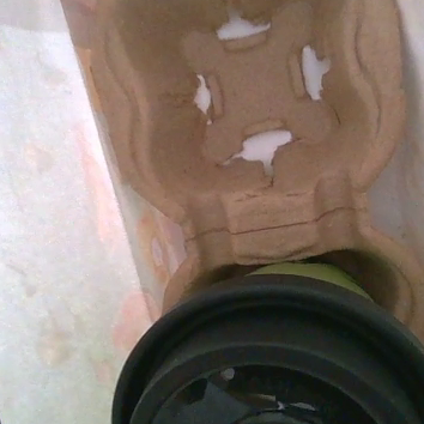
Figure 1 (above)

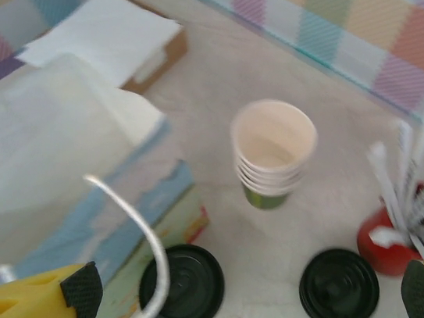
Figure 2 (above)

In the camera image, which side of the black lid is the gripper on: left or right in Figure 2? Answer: Left.
